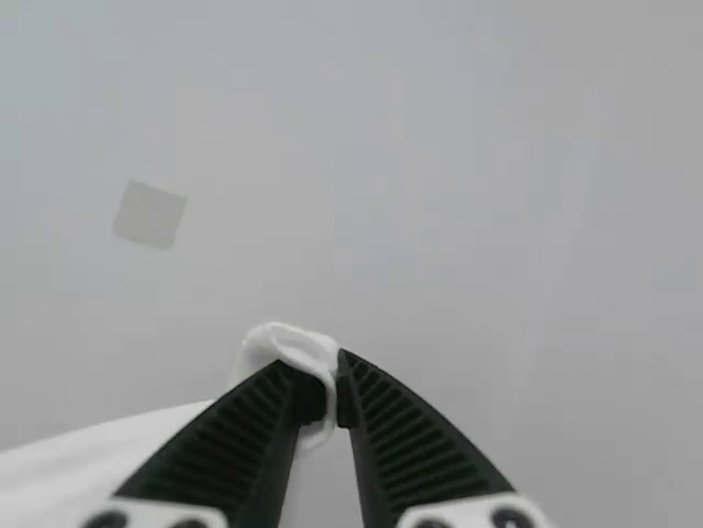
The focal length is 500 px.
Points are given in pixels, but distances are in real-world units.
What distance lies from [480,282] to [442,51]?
0.182 metres

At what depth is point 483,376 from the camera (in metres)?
0.398

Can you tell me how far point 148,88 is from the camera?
346mm

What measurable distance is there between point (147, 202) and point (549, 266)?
312 millimetres

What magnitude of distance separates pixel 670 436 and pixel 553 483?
116mm

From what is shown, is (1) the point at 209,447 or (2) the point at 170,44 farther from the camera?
(2) the point at 170,44

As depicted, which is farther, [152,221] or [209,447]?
[152,221]

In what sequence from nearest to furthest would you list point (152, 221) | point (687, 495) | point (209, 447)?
point (209, 447), point (152, 221), point (687, 495)

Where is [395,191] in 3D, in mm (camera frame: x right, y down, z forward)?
(38, -51, 382)

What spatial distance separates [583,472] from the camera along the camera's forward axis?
16.40 inches

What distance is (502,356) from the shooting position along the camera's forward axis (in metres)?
0.401

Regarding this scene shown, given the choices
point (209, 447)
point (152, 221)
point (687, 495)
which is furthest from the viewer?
point (687, 495)

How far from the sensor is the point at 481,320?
396 mm

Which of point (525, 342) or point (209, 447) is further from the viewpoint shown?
point (525, 342)

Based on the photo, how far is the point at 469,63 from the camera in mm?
392

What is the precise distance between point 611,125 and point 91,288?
421 mm

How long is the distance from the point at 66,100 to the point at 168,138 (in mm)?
68

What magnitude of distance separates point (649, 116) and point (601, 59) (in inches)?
2.52

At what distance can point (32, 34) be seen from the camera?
330 mm

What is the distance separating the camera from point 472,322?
39.5cm

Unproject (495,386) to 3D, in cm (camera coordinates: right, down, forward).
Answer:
(11.9, 10.2, 40.0)

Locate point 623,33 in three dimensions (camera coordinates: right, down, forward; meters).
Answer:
(0.231, -0.189, 0.418)

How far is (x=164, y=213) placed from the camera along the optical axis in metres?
0.347
